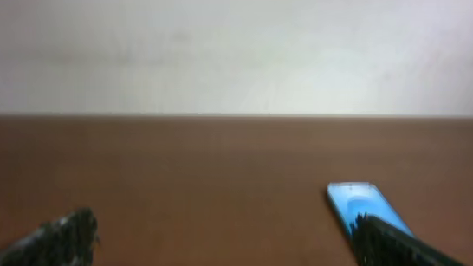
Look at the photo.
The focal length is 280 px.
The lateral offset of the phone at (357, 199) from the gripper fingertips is 6.9 inches right.
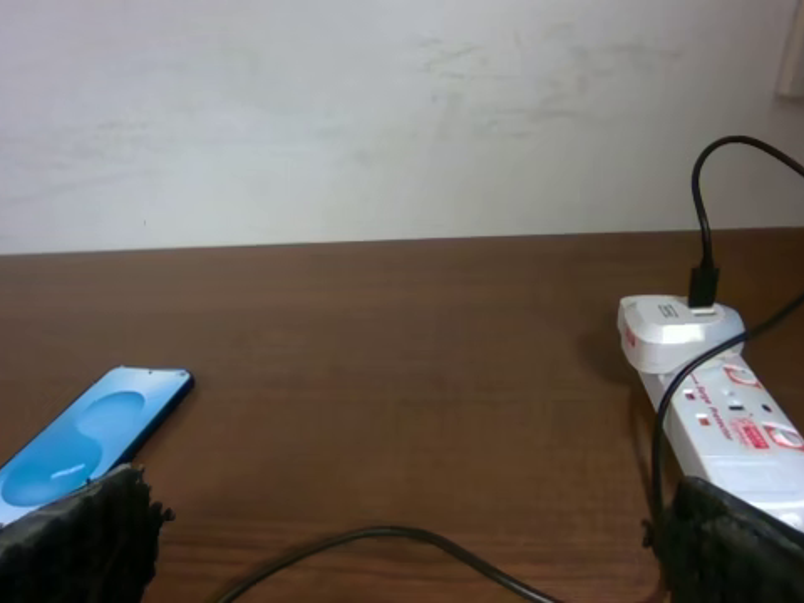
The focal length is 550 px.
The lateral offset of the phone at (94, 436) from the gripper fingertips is 8.3 inches left.
